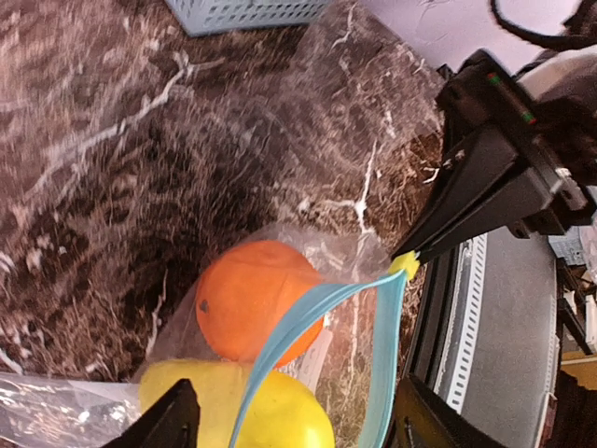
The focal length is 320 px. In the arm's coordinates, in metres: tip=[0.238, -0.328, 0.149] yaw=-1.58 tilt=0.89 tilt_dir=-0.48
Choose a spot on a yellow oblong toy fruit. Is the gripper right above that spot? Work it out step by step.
Yellow oblong toy fruit: at (286, 417)
Where the gripper would land: (228, 372)
Offset right in the image: about 0.015 m
Offset up in the image: about -0.018 m
Image right, in the arm's axes = (cos(yaw), sin(yaw)) = (cos(-1.58), sin(-1.58)) = (-0.009, -1.000)
Image up, in the arm's axes = (-sin(yaw), cos(yaw)) = (1.000, -0.009)
Move = offset right * image right + offset up * image up = 0.015 * (-0.009, -1.000) + (-0.018) * (1.000, -0.009) = (-0.018, -0.015) m
Goal = tip + move = (0.238, -0.328) + (-0.018, -0.015) = (0.220, -0.343) m
Length of the move = sqrt((-0.018)^2 + (-0.015)^2) = 0.023 m
Lined up (within 0.02 m)? 0.023 >= 0.02, so no
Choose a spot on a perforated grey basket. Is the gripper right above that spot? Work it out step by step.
Perforated grey basket: at (200, 16)
Where the gripper would land: (228, 372)
Offset right in the image: about -0.045 m
Offset up in the image: about 0.296 m
Image right, in the arm's axes = (cos(yaw), sin(yaw)) = (cos(-1.58), sin(-1.58)) = (-0.009, -1.000)
Image up, in the arm's axes = (-sin(yaw), cos(yaw)) = (1.000, -0.009)
Move = offset right * image right + offset up * image up = -0.045 * (-0.009, -1.000) + 0.296 * (1.000, -0.009) = (0.296, 0.042) m
Goal = tip + move = (0.238, -0.328) + (0.296, 0.042) = (0.534, -0.286) m
Length of the move = sqrt(0.296^2 + 0.042^2) = 0.299 m
Lined up (within 0.02 m)? 0.299 >= 0.02, so no
